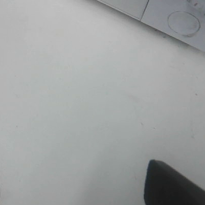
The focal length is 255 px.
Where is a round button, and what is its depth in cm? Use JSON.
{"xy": [183, 22], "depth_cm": 29.0}
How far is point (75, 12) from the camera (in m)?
0.35
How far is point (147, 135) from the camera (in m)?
0.31
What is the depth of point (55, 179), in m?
0.30
